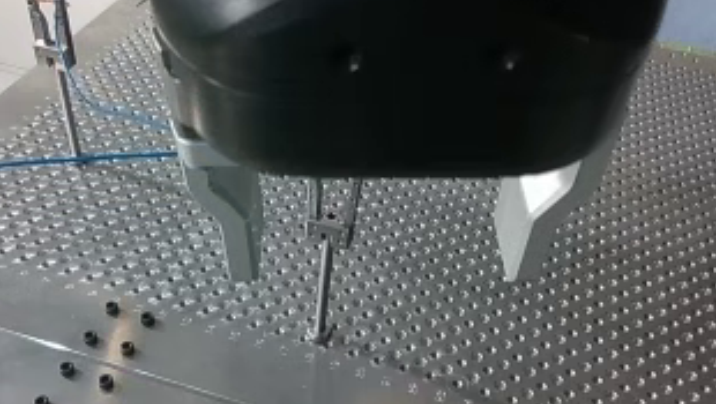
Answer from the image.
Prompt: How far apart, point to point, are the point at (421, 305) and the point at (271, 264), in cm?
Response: 13.0 cm

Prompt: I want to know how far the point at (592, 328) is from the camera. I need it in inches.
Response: 22.7 in

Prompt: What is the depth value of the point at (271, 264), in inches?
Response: 23.3 in

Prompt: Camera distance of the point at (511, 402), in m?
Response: 0.512 m

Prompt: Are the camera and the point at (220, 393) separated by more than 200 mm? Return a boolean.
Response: True

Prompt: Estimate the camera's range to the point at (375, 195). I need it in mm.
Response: 675 mm

